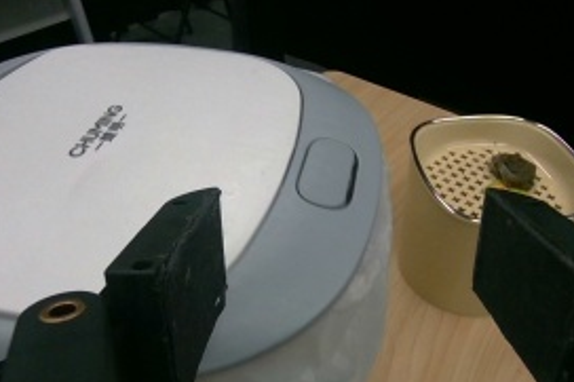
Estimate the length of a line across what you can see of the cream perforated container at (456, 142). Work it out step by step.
True size ≈ 18.2 cm
Edges: (402, 268), (546, 129)
Size in the image = √((546 - 402)² + (268 - 129)²) = 200 px
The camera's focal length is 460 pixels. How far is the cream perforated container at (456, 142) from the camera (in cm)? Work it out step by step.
Distance from the camera = focal length × true size / size in the image = 460 × 18.2 / 200 = 41.9 cm
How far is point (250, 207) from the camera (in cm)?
16.2
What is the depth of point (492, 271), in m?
0.100
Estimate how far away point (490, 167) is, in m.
0.415
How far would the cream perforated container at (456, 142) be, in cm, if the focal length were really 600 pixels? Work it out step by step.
Distance from the camera = focal length × true size / size in the image = 600 × 18.2 / 200 = 54.6 cm
